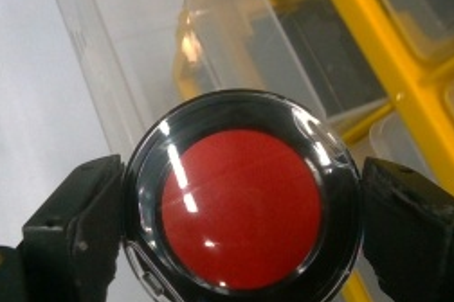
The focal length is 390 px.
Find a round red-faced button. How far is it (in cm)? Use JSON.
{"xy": [240, 207], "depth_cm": 8.3}
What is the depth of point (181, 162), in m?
0.085
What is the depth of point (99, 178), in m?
0.083
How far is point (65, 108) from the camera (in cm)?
33.3
